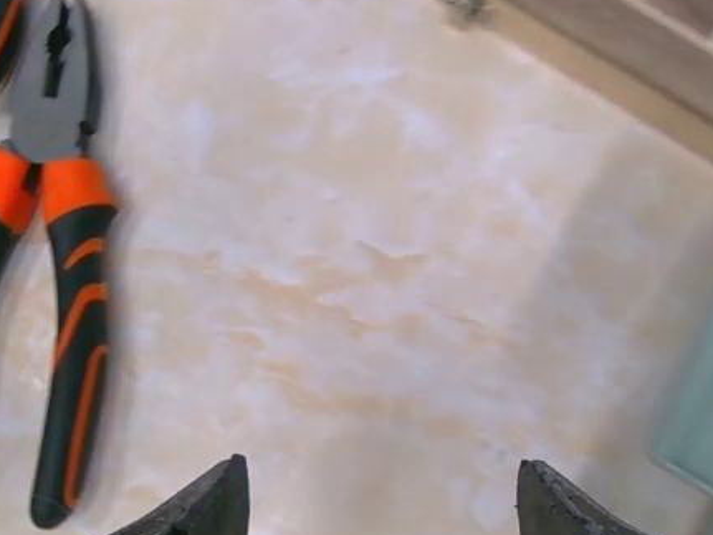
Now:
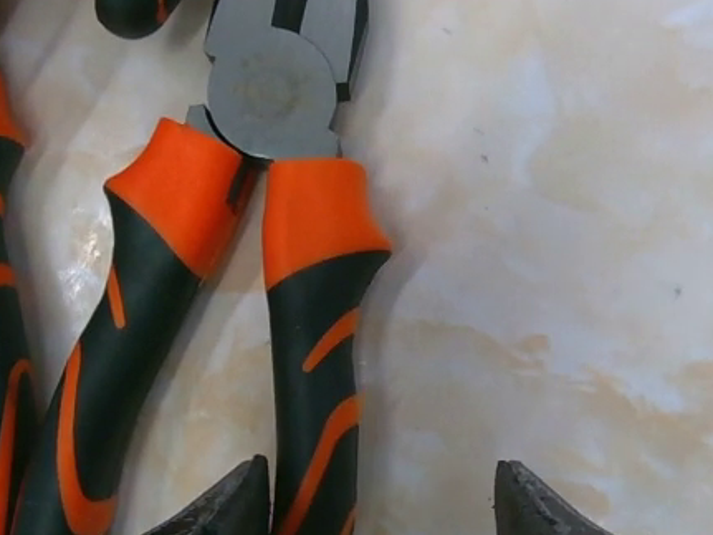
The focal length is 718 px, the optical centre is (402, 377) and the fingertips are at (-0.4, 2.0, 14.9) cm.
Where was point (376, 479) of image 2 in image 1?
[126, 340]
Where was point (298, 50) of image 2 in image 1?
[57, 107]
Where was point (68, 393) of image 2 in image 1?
out of view
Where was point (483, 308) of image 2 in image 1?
[181, 239]
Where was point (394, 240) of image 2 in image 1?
[125, 204]
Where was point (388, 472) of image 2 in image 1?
[133, 336]
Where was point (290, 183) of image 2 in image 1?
[53, 172]
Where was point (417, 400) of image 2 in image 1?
[147, 293]
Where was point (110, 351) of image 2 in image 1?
out of view
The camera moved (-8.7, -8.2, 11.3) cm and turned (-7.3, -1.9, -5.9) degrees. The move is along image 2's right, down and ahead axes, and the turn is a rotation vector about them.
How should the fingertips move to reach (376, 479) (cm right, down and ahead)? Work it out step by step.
Match in image 1: (126, 340)
Lens distortion: small
With the camera's turn undone = (126, 340) rotated by (7.3, 1.9, 5.9) degrees = (158, 221)
Shift in y = 221 - 479 = -258 px
Pixels from centre = 221 - 377 = -156 px
Depth = (focal length * move down - pixels from centre * move ahead) / shift = (718 * (-8.2) - (-156) * 11.3) / (-258) = (-5887.6 - (-1762.8)) / (-258) = -4124.8 / (-258) = 16.0 cm
Right of the camera = (x - centre x) * depth / focal length = (376 - 402) * 16.0 / 718 = -0.6 cm
Down from the camera = (y - centre y) * depth / focal length = (479 - 377) * 16.0 / 718 = 2.3 cm
Offset = (right, down, depth) - fingertips = (-0.6, 2.3, 16.0) - (-0.4, 2.0, 14.9) = (-0.2, 0.3, 1.1) cm
Between the fingers? maybe
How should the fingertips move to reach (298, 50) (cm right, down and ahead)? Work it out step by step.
Match in image 1: (57, 107)
Lens distortion: small
With the camera's turn undone = (57, 107) rotated by (7.3, 1.9, 5.9) degrees = (101, -33)
Shift in x = 101 - 298 = -197 px
Pixels from centre = 101 - 402 = -301 px
Depth = (focal length * move right - pixels from centre * move ahead) / shift = (718 * (-8.7) - (-301) * 11.3) / (-197) = (-6246.6 - (-3401.3)) / (-197) = -2845.3 / (-197) = 14.4 cm
Right of the camera = (x - centre x) * depth / focal length = (298 - 402) * 14.4 / 718 = -2.1 cm
Down from the camera = (y - centre y) * depth / focal length = (50 - 377) * 14.4 / 718 = -6.6 cm
Offset = (right, down, depth) - fingertips = (-2.1, -6.6, 14.4) - (-0.4, 2.0, 14.9) = (-1.7, -8.6, -0.5) cm
Between the fingers? no
